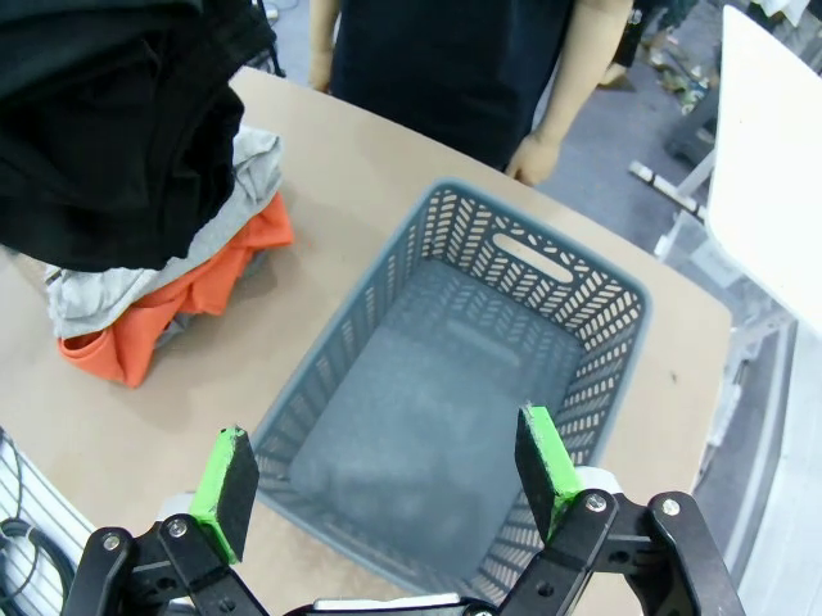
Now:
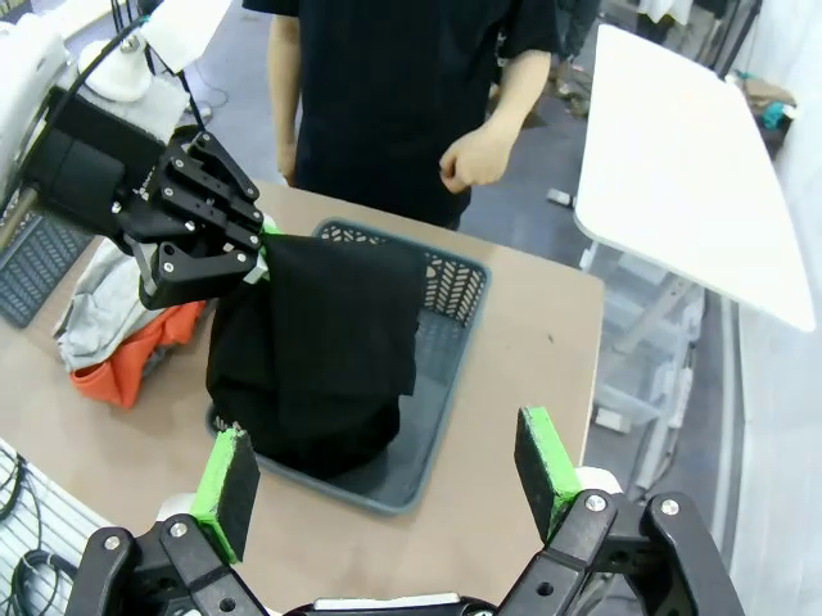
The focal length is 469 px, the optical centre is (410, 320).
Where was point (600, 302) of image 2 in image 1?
[726, 339]
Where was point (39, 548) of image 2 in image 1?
[18, 516]
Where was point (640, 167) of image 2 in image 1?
[769, 178]
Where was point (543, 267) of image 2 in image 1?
[675, 283]
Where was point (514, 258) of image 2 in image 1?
[644, 264]
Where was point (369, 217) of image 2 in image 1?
[477, 174]
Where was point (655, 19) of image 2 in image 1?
[768, 13]
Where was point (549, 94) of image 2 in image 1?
[642, 60]
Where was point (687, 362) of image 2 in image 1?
[738, 378]
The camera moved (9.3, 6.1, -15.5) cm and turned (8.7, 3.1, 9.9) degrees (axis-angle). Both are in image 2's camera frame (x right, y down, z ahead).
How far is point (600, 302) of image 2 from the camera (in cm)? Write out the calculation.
Match in image 1: (726, 339)
Lens distortion: too large to triangulate
Estimated depth: about 67.9 cm
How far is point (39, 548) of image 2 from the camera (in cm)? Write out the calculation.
Match in image 1: (18, 516)
Lens distortion: too large to triangulate
Estimated depth: about 53.1 cm
